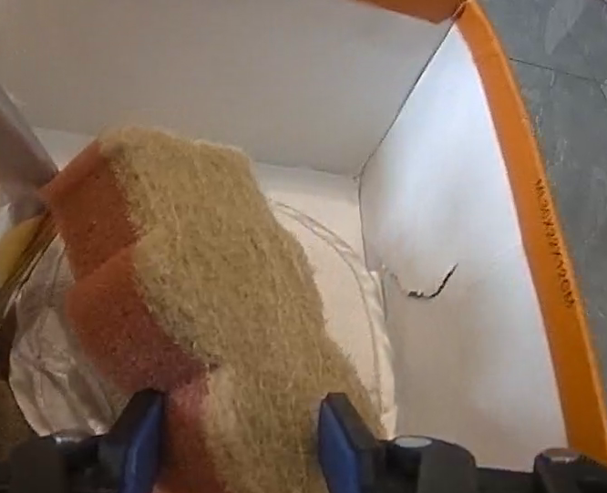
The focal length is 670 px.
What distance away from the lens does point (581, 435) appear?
6.11 inches

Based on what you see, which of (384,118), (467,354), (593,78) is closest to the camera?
(467,354)

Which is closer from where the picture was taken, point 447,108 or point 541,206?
point 541,206

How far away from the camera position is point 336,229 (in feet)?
0.957

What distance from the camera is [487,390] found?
0.634ft

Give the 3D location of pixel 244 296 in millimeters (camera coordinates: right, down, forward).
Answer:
(-11, 10, 132)

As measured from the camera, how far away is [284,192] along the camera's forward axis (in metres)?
0.290

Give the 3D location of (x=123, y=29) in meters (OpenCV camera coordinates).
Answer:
(-0.061, -0.075, 0.221)

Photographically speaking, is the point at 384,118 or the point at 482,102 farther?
the point at 384,118

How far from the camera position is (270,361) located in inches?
5.11

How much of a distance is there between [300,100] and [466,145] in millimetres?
71

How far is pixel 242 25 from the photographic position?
227 millimetres

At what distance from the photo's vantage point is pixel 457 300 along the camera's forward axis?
0.704ft

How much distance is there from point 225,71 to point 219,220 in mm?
124

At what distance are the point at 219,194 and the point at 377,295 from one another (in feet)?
0.454

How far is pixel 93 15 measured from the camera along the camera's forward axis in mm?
214
